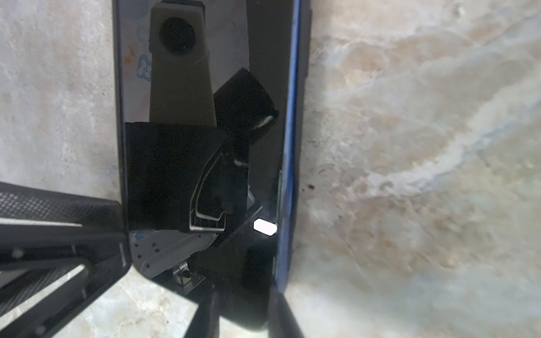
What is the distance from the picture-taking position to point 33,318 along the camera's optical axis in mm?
90

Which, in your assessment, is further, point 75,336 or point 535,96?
point 75,336

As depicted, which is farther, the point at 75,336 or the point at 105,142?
the point at 75,336

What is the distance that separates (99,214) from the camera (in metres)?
0.114

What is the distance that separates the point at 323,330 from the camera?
0.396ft

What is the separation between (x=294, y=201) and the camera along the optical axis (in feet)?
0.347

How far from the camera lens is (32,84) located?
0.138 m

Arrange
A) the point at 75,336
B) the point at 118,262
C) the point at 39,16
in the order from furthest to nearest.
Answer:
1. the point at 75,336
2. the point at 39,16
3. the point at 118,262

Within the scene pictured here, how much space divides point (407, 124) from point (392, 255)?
4.1 centimetres

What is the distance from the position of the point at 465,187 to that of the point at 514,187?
1.1 cm

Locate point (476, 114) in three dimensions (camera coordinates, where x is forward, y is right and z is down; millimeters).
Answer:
(87, 56, -14)

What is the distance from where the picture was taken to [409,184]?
97 millimetres

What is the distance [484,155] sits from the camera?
8.9 cm

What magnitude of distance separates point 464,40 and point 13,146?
209mm

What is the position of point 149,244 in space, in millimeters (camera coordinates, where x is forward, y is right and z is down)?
(114, -47, 27)

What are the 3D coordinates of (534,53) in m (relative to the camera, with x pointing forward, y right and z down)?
(0.080, 0.066, -0.028)

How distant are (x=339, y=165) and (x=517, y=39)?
55 mm

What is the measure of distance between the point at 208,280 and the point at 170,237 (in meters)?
0.021

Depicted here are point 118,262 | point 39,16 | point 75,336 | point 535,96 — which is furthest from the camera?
point 75,336

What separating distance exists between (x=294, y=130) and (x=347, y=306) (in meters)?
0.064

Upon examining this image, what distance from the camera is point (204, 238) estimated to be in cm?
11.0

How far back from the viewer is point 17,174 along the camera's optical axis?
0.158 meters
